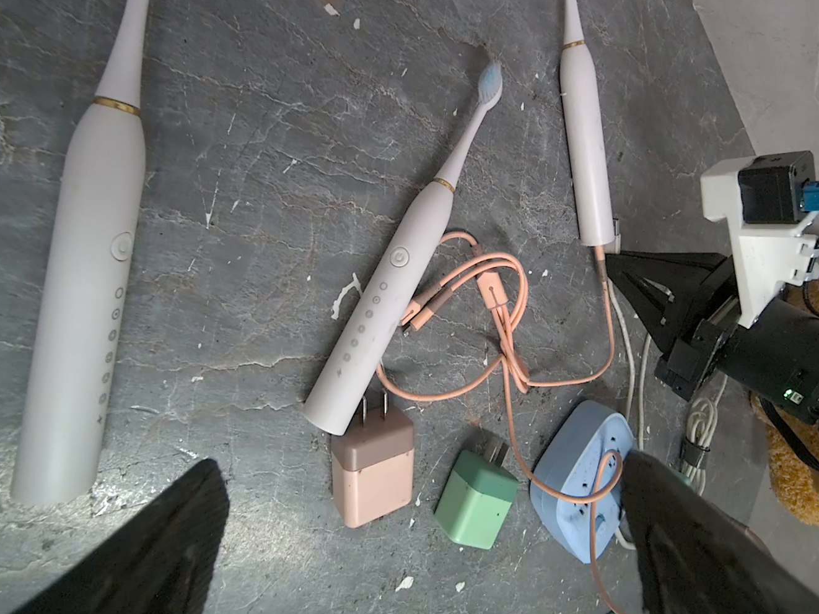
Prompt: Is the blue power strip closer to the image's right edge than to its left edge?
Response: yes

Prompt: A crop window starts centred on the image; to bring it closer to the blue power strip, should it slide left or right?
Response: right

